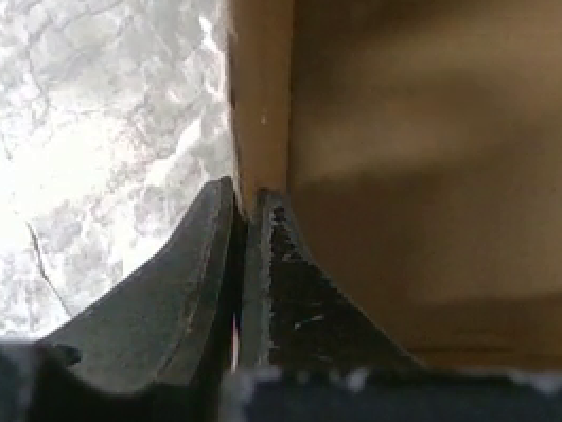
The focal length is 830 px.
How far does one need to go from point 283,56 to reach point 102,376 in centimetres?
11.7

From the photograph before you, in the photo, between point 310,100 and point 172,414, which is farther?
point 310,100

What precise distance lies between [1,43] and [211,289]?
119 mm

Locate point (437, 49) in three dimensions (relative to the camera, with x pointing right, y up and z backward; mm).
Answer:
(35, 36, -183)

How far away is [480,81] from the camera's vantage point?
18.3 centimetres

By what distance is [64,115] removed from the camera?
0.627ft

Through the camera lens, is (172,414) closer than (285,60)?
Yes

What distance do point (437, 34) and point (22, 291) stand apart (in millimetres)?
111

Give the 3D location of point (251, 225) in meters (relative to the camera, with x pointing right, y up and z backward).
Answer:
(-0.004, -0.002, -0.122)

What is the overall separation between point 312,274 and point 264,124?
0.219 feet

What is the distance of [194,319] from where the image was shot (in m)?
0.09

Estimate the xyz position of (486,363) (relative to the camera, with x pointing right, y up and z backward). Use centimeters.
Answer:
(4.4, -3.2, -18.4)

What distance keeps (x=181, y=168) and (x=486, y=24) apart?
77 millimetres

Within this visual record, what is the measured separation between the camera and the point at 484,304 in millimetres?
184

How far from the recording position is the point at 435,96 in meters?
0.18

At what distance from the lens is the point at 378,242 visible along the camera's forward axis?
0.18m

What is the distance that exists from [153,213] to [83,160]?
0.02 meters

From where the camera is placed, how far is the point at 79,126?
0.19m

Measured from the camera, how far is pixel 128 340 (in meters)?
0.08

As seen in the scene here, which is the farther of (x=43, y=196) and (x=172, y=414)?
(x=43, y=196)

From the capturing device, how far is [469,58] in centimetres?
18.3
